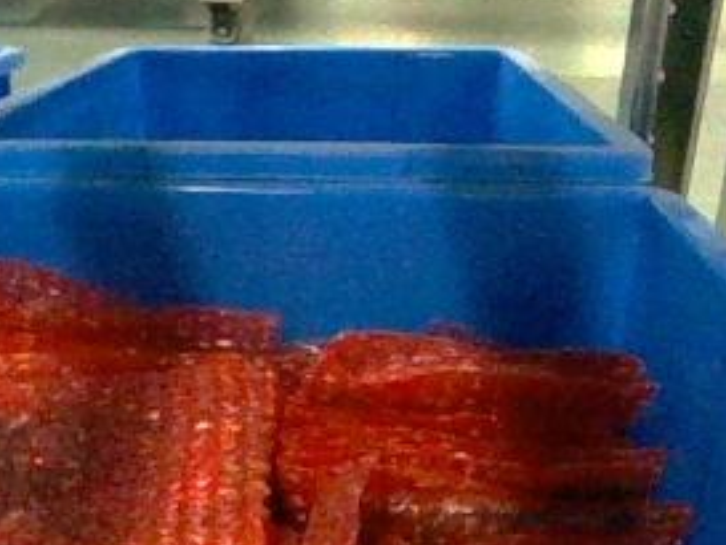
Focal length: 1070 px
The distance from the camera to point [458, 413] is 16 inches.
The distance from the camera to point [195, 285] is 19 inches.
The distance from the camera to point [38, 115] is 26 inches.
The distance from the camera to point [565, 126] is 25 inches.
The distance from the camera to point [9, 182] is 19 inches.
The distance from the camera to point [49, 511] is 14 inches.
